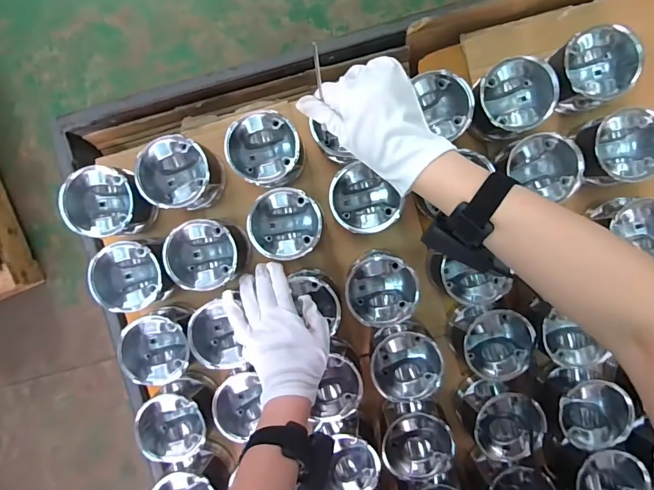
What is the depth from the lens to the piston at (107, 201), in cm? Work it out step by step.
Opposite edges: (58, 207), (156, 208)
Physical size across the view: about 13.5 cm
Size in pixels = sqrt((156 - 58)^2 + (208 - 207)^2) = 98 px
Focal length: about 400 px
Distance = focal length * physical size / size in pixels = 400 * 13.5 / 98 = 55.1 cm
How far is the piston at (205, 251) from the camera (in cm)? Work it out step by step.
Opposite edges: (162, 254), (247, 254)
Physical size across the view: about 11.7 cm
Size in pixels = 247 - 162 = 85 px
Distance = focal length * physical size / size in pixels = 400 * 11.7 / 85 = 55.1 cm
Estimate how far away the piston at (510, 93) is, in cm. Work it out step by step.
Opposite edges: (474, 94), (559, 94)
Physical size across the view: about 11.4 cm
Size in pixels = 559 - 474 = 85 px
Distance = focal length * physical size / size in pixels = 400 * 11.4 / 85 = 53.6 cm
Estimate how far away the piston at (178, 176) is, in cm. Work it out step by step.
Opposite edges: (133, 172), (223, 172)
Physical size across the view: about 12.4 cm
Size in pixels = 223 - 133 = 90 px
Distance = focal length * physical size / size in pixels = 400 * 12.4 / 90 = 55.1 cm
